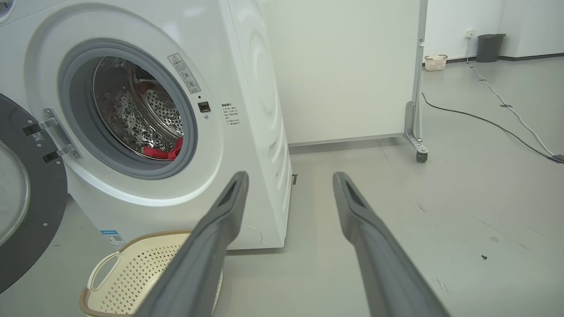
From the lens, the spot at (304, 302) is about 49.0 centimeters away.
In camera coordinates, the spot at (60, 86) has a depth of 42.8 centimeters.
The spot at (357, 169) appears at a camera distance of 93.9 centimeters.
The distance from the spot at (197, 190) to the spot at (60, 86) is 35.7 centimeters.
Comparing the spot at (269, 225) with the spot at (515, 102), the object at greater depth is the spot at (515, 102).
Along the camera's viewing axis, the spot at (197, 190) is 53.1 centimeters out.
